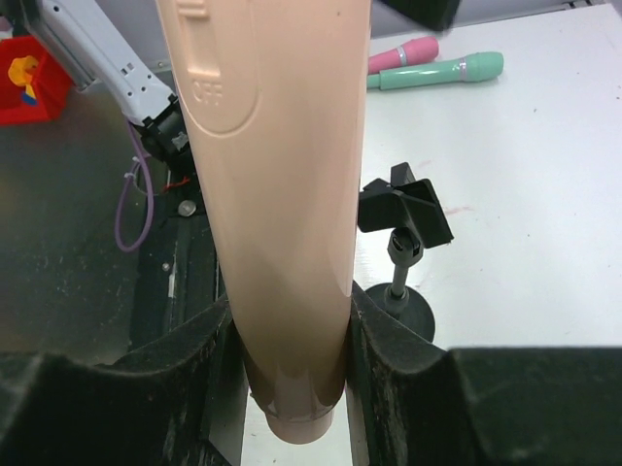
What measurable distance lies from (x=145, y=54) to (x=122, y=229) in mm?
396

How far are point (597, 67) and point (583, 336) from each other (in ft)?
1.513

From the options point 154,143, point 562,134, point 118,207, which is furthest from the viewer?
point 118,207

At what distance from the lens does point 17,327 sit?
0.575m

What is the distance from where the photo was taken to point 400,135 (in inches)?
24.75

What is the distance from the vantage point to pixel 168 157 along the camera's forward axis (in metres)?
0.579

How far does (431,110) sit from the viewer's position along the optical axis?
641mm

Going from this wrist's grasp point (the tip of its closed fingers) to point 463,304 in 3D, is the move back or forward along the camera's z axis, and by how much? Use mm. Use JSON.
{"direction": "forward", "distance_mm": 352}

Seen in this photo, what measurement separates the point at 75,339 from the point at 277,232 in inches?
24.03

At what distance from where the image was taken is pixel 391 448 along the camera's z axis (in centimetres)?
6.2

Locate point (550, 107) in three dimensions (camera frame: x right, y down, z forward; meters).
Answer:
(0.384, -0.208, 0.612)

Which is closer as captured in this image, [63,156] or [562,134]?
[562,134]

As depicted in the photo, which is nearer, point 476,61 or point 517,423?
point 517,423

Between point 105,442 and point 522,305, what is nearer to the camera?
point 105,442

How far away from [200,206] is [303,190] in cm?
58.1

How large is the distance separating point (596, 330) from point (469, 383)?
1.830 ft

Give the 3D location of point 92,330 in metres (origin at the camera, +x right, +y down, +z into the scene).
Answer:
(-0.324, 0.140, 0.555)

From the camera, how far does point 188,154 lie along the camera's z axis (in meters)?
0.598

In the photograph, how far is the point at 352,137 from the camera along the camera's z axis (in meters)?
0.066

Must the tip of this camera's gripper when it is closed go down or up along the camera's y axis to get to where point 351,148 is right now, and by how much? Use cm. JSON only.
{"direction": "up", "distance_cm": 3.5}

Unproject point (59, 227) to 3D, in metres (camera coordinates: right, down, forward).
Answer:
(-0.432, -0.013, 0.643)

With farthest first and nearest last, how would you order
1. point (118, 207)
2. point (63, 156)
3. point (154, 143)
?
point (63, 156) → point (118, 207) → point (154, 143)

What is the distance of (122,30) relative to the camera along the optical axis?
0.729m

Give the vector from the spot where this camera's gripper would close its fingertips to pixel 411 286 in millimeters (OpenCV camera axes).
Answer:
(140, 51, 372)

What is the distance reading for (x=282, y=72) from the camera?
0.053m

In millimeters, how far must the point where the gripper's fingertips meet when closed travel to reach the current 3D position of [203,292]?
443

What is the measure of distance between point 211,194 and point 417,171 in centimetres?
56.4
